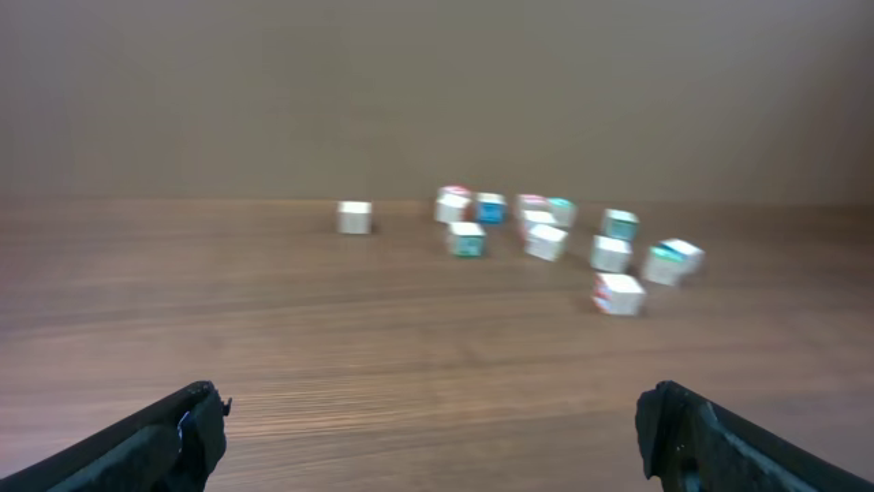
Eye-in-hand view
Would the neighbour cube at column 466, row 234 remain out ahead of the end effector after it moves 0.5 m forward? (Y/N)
N
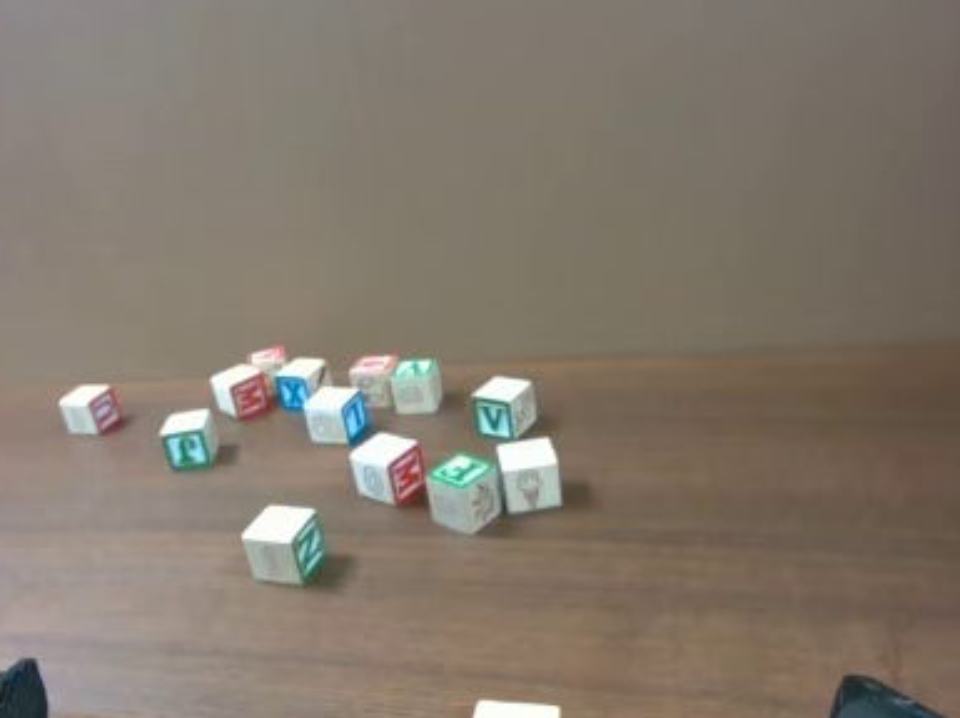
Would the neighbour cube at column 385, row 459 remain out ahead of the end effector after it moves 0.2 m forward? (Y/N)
Y
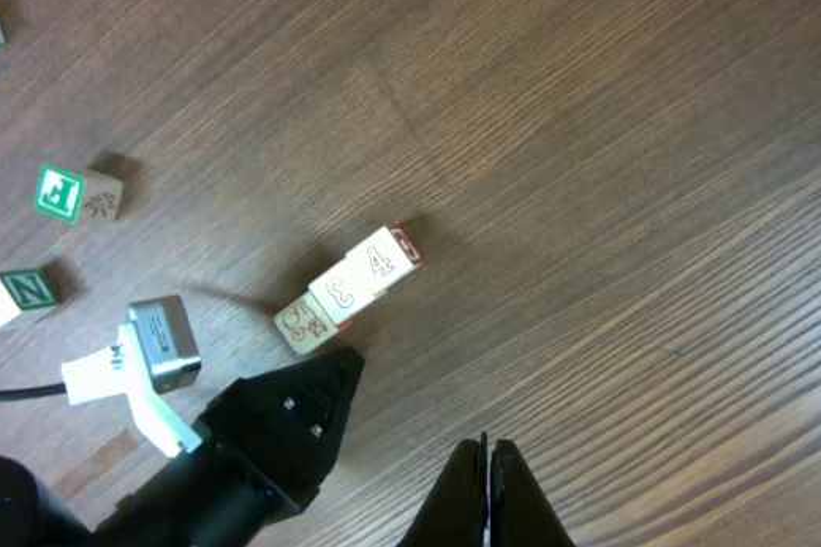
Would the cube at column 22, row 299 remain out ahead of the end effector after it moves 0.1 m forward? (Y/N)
Y
